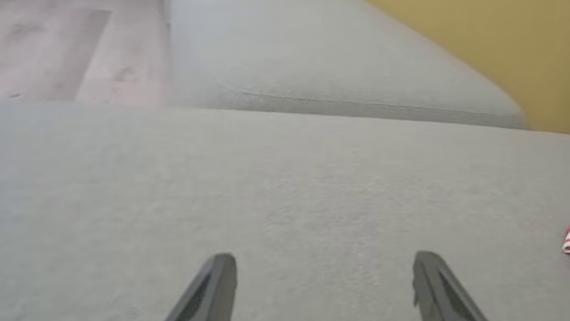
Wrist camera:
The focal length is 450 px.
### Give the 3D distance separating the yellow backrest @ x=561, y=2 and the surface at x=437, y=3. Tell me briefly.
Somewhere around 15.8 in.

### Say how far the surface at x=99, y=158 is from the surface at x=261, y=163. Tell me briefly.
Estimated: 4.2 in.

### The surface at x=457, y=148 further away than the yellow backrest @ x=561, y=2?
Nope

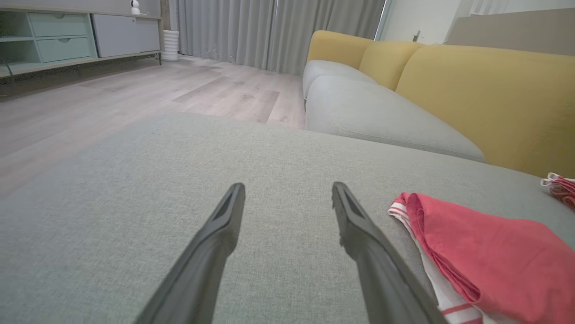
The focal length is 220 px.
### Give the 3D distance separating the cabinet @ x=67, y=31 and the surface at x=232, y=202. Tell me briefly.
Somewhere around 89.1 in.

### Say how far the curtains @ x=269, y=31 is from the surface at x=297, y=15. Tell me briefly.
Estimated: 18.2 in.

### The curtains @ x=269, y=31 further away than the cabinet @ x=67, y=31?
Yep

